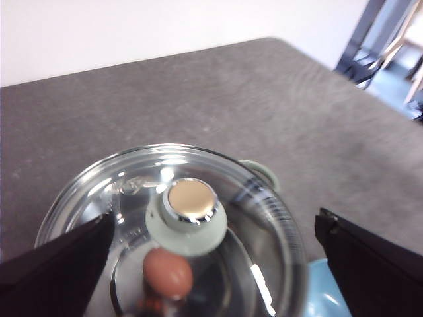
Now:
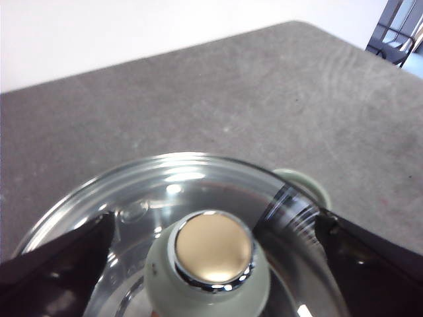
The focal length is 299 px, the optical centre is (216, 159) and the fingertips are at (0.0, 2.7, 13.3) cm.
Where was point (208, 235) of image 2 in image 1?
[188, 191]
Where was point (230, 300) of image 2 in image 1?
[198, 232]
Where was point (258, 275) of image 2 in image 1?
[218, 220]
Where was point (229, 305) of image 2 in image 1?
[198, 236]
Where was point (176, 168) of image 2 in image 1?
[166, 155]
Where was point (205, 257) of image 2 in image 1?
[186, 204]
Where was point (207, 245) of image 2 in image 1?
[188, 197]
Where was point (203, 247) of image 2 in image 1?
[185, 198]
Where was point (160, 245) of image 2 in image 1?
[156, 198]
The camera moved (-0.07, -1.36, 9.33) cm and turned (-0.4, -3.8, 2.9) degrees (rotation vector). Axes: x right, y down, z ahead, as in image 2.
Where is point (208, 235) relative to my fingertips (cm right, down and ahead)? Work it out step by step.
Same point in image 1: (188, 191)
Lens distortion: small
Without the rotation = (188, 191) rotated by (0.4, 3.8, -2.9) degrees = (210, 190)
Disparity in y = 190 - 235 = -45 px
Pixels from centre = 190 - 159 = 31 px
Depth = (focal length * move down - pixels from centre * move ahead) / disparity = (299 * (-1.36) - 31 * 9.33) / (-45) = (-406.64 - 289.23) / (-45) = -695.87 / (-45) = 15.5 cm
Right of the camera = (x - centre x) * depth / focal length = (208 - 216) * 15.5 / 299 = -0.4 cm
Down from the camera = (y - centre y) * depth / focal length = (235 - 159) * 15.5 / 299 = 3.9 cm
From the fingertips = (right, down, depth) - fingertips = (-0.4, 3.9, 15.5) - (0.0, 2.7, 13.3) = (-0.4, 1.2, 2.2) cm
Between the fingers? no
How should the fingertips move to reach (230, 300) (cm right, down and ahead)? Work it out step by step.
Same point in image 1: (198, 232)
Lens distortion: small
Without the rotation = (198, 232) rotated by (0.4, 3.8, -2.9) degrees = (222, 230)
Disparity in y = 230 - 300 = -70 px
Pixels from centre = 230 - 159 = 71 px
Depth = (focal length * move down - pixels from centre * move ahead) / disparity = (299 * (-1.36) - 71 * 9.33) / (-70) = (-406.64 - 662.43) / (-70) = -1069.07 / (-70) = 15.3 cm
Right of the camera = (x - centre x) * depth / focal length = (230 - 216) * 15.3 / 299 = 0.7 cm
Down from the camera = (y - centre y) * depth / focal length = (300 - 159) * 15.3 / 299 = 7.2 cm
From the fingertips = (right, down, depth) - fingertips = (0.7, 7.2, 15.3) - (0.0, 2.7, 13.3) = (0.7, 4.5, 2.0) cm
Between the fingers? no
